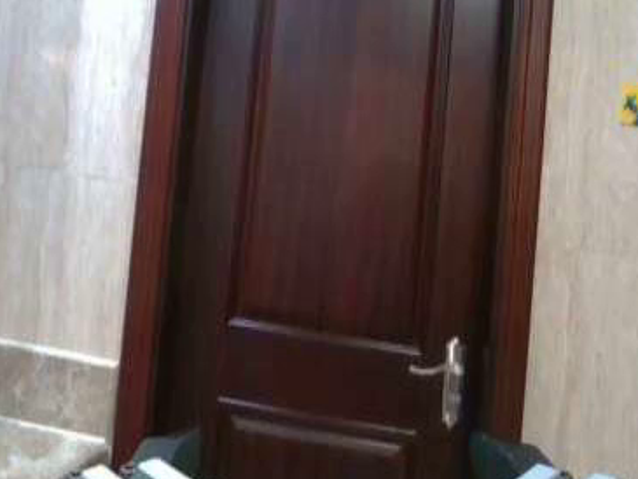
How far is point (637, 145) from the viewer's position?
114.2 cm

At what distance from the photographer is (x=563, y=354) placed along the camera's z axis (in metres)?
1.111

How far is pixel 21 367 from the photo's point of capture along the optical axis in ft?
3.688

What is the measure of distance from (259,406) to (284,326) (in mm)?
138

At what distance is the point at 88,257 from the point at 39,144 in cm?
21.2

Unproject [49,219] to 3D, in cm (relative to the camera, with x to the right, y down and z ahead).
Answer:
(-55.8, -3.1, 116.8)

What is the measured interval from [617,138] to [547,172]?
0.482 ft

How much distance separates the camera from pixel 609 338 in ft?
3.643

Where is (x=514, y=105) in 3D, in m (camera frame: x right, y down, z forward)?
(0.390, -0.200, 1.155)

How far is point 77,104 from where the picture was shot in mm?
1190

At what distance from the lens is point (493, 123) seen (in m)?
1.246

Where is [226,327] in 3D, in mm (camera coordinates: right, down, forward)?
(-202, 143, 1226)

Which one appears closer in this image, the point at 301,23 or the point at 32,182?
the point at 32,182

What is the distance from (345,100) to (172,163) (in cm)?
38.8

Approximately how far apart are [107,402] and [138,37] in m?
0.568

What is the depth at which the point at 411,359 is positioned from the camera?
1210 mm

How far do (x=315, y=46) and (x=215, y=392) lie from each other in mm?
609

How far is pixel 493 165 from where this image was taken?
3.989ft

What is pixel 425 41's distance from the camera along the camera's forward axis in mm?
1272
